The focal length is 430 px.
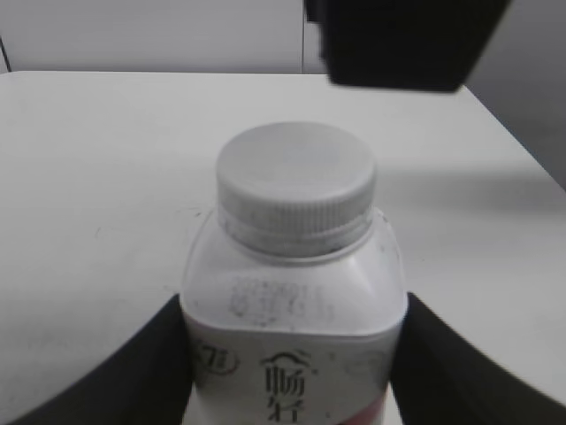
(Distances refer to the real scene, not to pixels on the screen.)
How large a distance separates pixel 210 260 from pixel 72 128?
1.253 feet

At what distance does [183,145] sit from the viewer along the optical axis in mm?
394

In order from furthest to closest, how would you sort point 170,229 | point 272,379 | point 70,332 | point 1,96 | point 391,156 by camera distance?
point 1,96 > point 391,156 > point 170,229 > point 70,332 > point 272,379

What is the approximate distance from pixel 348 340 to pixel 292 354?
1.3cm

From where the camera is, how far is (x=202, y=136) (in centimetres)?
40.9

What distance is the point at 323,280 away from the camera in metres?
0.098

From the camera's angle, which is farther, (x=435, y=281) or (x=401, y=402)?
(x=435, y=281)

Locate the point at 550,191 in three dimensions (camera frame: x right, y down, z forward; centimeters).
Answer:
(19.7, -0.5, 32.3)

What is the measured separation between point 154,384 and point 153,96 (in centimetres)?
45.8

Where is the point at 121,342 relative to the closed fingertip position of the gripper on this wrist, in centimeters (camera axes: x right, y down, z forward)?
(-8.1, 3.5, 9.3)

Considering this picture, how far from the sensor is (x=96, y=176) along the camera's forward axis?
348 mm

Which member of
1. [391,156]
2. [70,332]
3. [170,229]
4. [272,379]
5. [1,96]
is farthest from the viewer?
[1,96]

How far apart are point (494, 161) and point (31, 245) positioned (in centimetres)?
34.9

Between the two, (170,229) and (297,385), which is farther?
(170,229)

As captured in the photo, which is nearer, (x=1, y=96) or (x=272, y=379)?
(x=272, y=379)

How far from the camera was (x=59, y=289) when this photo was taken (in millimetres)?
243

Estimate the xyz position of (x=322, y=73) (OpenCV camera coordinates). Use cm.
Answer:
(5.1, -16.2, 56.6)

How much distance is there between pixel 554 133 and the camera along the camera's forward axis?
1.909ft

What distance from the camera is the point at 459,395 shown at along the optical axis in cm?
7.6

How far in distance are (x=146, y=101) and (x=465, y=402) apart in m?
0.476

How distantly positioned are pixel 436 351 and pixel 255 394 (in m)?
0.045

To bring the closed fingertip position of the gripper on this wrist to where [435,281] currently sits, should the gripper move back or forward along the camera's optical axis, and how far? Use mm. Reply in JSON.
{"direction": "forward", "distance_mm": 126}

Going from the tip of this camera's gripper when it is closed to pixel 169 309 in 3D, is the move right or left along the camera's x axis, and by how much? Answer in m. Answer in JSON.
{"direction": "left", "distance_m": 0.031}

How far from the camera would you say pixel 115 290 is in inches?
9.51

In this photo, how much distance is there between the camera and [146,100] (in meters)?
0.491

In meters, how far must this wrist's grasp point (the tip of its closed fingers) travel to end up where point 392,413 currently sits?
0.093

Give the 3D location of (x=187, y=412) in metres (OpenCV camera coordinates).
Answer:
(-0.040, 0.089, 0.182)
